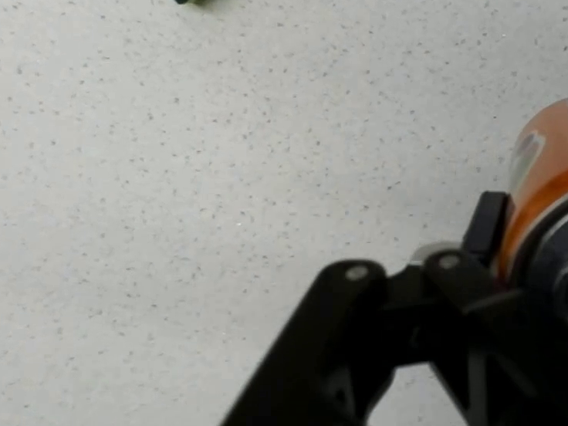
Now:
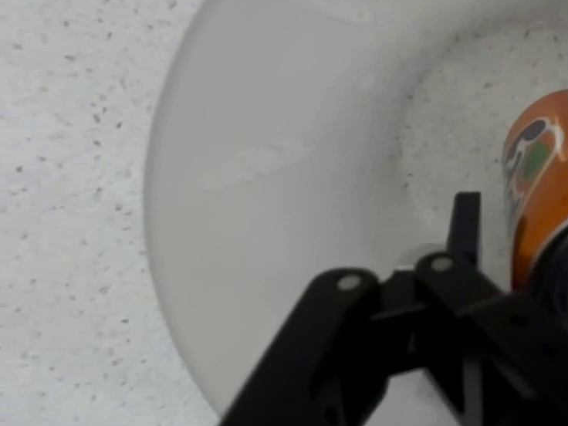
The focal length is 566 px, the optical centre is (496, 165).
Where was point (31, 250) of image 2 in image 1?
out of view
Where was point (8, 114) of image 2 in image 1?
out of view
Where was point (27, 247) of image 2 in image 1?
out of view
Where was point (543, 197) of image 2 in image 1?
moved
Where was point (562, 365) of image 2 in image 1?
on the gripper
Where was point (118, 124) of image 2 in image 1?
out of view
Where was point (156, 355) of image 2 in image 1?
out of view
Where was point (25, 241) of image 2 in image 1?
out of view
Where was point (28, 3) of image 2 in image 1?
out of view
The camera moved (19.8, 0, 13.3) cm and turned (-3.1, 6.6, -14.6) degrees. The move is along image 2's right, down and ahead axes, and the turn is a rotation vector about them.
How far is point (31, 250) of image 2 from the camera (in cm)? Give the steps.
In image 1: out of view, so can't triangulate
Depth by eye ~ 23.4 cm
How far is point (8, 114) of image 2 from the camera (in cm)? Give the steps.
In image 1: out of view, so can't triangulate
Depth by eye ~ 21.6 cm
